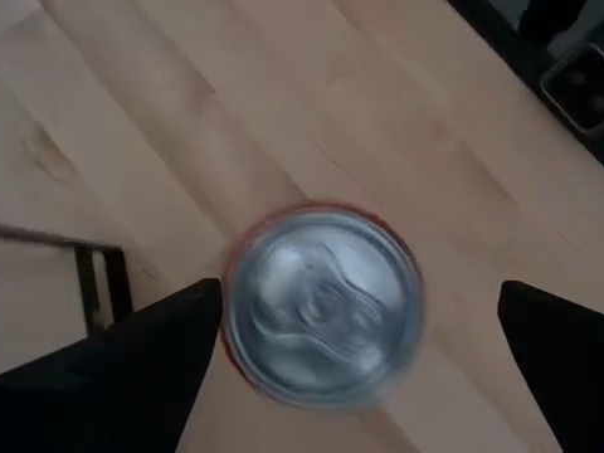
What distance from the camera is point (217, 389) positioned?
226mm

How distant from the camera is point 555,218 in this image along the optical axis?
22.9 centimetres

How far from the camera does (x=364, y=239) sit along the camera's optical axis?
0.220m

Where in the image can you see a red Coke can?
(324, 303)

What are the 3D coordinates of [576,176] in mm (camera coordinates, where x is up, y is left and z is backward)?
(30, -164, -232)

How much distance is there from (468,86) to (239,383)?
22.0 centimetres

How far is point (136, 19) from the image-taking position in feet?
0.848

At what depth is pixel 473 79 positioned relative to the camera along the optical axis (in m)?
0.243

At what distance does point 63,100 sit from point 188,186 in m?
0.094

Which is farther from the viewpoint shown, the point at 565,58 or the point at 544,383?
the point at 565,58

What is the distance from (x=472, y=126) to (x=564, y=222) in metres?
0.078

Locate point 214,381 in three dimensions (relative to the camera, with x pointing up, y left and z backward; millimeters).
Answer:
(-86, 48, -226)

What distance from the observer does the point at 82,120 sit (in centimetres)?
25.1

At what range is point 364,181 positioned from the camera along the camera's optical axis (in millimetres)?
238

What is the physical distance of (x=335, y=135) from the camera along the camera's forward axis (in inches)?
9.54

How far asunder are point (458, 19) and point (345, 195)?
133 mm
